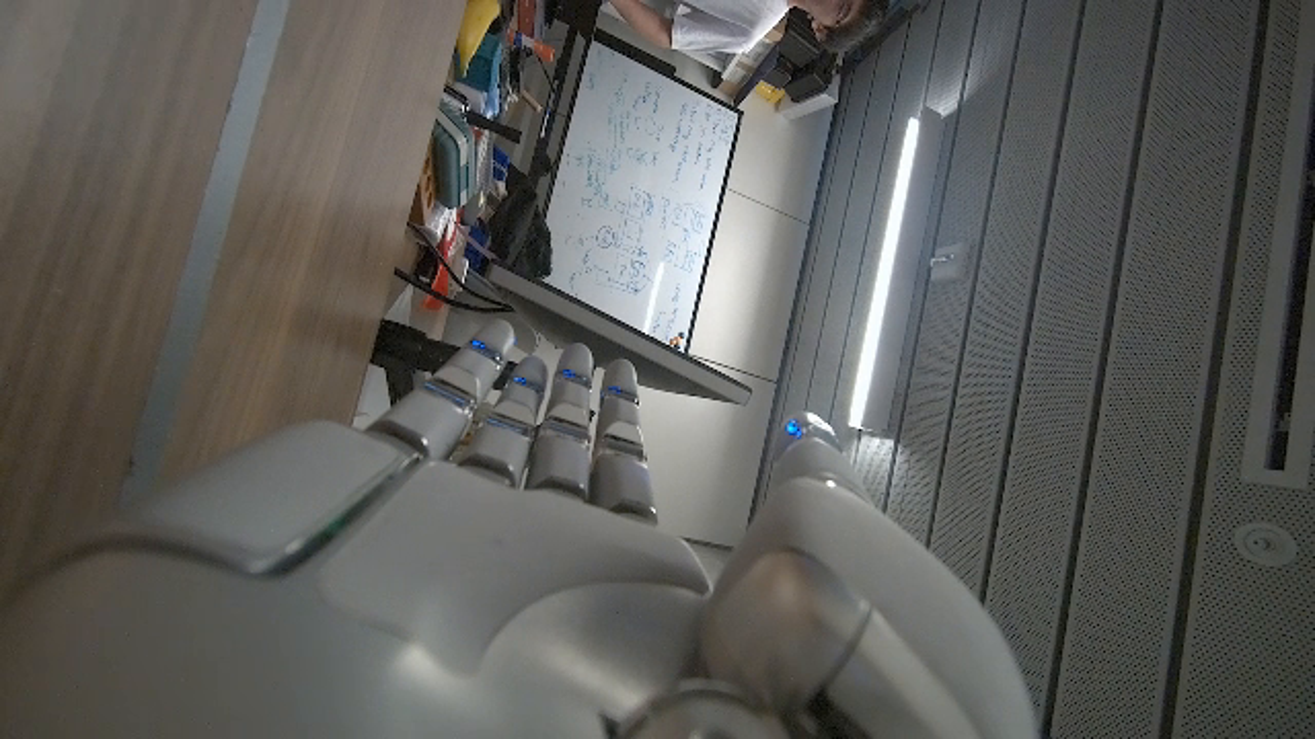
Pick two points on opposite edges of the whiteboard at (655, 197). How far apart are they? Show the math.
Physical size ≈ 75.8 cm
Opposite edges: (557, 175), (717, 212)
Size in the image = sqrt((717 - 557)^2 + (212 - 175)^2) = 164 px
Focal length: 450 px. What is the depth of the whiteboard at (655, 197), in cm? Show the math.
Distance = focal length * physical size / size in the image = 450 * 75.8 / 164 = 208.0 cm
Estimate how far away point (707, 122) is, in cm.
216.2
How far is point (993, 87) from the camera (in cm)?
171.7
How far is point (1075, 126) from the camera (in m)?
1.41
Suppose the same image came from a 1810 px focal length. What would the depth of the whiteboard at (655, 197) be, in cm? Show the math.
Distance = focal length * physical size / size in the image = 1810 * 75.8 / 164 = 836.6 cm
